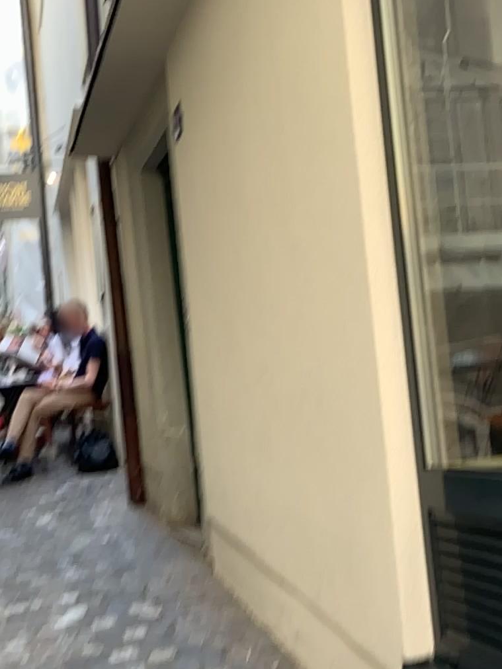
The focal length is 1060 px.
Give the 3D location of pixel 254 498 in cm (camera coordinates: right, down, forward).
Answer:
(2, 60, 391)

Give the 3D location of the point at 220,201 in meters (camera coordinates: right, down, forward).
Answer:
(-0.12, -0.51, 4.09)

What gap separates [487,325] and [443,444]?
349 millimetres

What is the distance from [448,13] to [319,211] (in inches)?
24.7

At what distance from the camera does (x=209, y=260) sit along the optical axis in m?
4.32

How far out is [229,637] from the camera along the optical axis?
13.0ft

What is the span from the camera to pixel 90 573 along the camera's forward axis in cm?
499

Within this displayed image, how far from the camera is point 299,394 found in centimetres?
327

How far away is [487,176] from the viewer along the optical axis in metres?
2.79

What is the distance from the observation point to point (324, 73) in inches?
112

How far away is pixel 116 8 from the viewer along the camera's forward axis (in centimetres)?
442

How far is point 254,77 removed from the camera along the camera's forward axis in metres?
3.50

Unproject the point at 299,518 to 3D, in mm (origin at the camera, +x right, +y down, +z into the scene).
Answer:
(155, 586, 3381)

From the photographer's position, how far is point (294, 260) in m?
3.20
